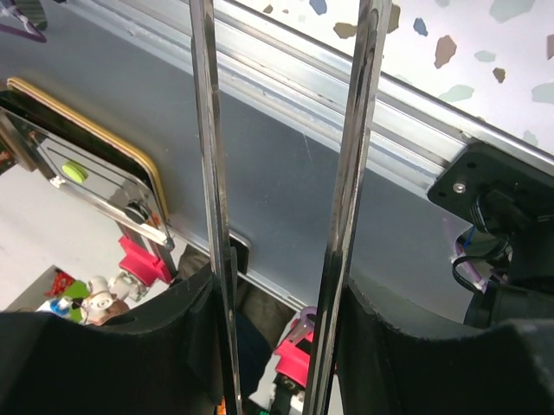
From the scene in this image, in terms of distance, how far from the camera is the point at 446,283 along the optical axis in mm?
382

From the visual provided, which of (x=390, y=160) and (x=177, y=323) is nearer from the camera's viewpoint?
(x=177, y=323)

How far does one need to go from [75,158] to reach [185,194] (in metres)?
0.217

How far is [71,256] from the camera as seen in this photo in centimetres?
201.5

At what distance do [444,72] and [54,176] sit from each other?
0.797 metres

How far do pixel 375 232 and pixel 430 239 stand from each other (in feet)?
0.197

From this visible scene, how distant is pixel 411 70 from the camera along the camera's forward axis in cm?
23.1

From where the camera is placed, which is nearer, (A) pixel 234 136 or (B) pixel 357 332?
(B) pixel 357 332

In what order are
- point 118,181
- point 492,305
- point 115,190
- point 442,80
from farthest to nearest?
1. point 115,190
2. point 118,181
3. point 442,80
4. point 492,305

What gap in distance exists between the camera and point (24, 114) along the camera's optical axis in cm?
54.6

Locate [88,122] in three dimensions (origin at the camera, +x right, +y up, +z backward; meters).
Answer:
(-0.309, 0.143, -0.533)

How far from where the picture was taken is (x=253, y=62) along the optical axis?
0.961ft

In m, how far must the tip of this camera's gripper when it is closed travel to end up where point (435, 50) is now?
0.168

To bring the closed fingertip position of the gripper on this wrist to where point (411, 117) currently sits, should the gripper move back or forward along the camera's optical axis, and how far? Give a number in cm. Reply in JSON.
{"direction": "forward", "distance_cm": 10.6}

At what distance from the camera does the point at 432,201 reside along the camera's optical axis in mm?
297

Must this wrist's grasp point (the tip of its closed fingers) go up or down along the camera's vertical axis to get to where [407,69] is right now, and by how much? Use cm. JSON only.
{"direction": "up", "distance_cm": 11.6}

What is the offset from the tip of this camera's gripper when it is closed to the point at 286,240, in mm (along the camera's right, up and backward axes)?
(6, -23, -356)

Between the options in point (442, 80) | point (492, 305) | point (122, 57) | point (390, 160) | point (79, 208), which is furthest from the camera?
point (79, 208)

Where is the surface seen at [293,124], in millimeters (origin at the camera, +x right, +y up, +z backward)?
(9, 84, -321)

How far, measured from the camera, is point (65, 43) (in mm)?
418

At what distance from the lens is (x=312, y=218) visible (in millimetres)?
423

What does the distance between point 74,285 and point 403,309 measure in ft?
7.713

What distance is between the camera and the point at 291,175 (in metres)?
0.382

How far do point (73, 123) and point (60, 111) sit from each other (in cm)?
2.9

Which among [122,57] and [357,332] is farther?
[122,57]

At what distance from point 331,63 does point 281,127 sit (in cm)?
9.0

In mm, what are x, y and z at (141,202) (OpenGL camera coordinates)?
(-260, 18, -620)
